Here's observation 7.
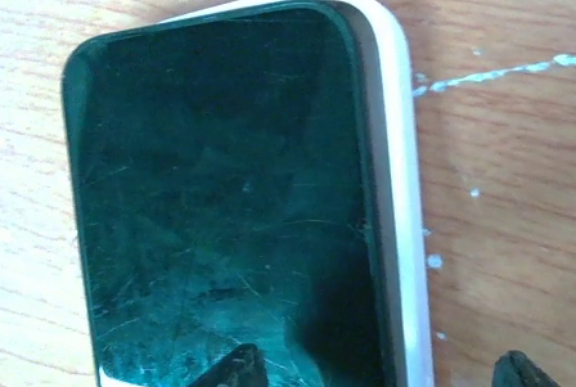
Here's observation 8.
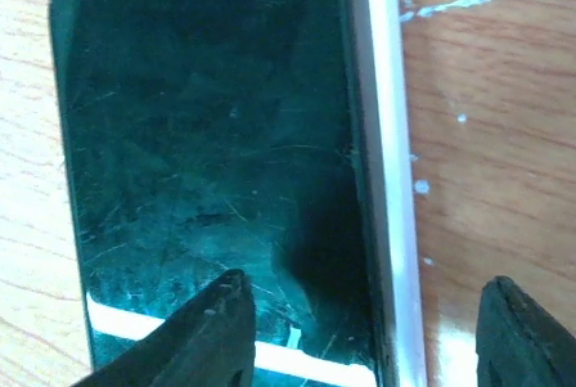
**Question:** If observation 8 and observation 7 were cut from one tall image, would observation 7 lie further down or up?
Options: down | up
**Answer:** up

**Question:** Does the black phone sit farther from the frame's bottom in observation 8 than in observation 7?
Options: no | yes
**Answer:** yes

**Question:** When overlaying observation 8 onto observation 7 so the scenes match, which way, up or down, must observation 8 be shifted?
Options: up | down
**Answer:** down

